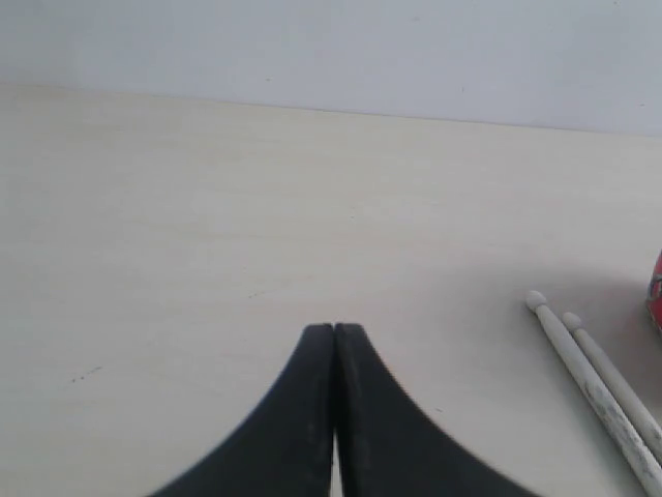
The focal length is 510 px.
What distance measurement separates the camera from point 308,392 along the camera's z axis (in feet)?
0.279

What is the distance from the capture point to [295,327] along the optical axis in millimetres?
355

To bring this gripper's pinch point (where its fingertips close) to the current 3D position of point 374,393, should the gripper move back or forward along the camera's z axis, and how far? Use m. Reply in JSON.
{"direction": "back", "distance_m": 0.035}

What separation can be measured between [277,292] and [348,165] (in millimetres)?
218

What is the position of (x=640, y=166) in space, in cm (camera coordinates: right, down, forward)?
(38.2, -7.3, 63.0)

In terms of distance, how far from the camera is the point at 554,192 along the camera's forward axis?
555 mm

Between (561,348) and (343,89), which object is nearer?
(561,348)

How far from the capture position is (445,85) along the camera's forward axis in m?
0.665

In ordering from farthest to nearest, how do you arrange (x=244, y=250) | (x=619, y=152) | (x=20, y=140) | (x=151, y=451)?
(x=619, y=152) → (x=20, y=140) → (x=244, y=250) → (x=151, y=451)

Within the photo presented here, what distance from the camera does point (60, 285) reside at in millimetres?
365

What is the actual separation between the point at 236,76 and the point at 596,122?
490 mm

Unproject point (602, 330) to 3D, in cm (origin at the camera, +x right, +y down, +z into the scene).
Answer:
(20.4, 7.9, 38.5)

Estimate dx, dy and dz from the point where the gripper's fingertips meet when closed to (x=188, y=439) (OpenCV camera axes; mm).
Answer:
(-78, 85, 161)

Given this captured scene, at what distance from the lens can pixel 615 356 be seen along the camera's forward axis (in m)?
0.364

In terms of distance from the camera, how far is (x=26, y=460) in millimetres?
263

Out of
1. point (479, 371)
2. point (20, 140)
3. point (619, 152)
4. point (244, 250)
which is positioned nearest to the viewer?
point (479, 371)

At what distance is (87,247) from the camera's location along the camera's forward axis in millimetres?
401

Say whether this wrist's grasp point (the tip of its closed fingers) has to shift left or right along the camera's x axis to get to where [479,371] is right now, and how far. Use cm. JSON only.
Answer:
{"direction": "right", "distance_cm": 9.8}

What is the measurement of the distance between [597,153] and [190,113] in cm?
51.0

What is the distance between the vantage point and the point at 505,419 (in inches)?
12.27

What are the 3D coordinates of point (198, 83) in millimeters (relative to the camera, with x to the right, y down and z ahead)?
(-166, -180, 648)

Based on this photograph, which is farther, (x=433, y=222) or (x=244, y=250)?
(x=433, y=222)

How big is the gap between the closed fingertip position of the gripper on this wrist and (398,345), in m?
0.242

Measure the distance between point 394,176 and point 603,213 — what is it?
0.216 m

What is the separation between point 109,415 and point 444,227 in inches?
12.44

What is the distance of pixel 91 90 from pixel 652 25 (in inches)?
27.45
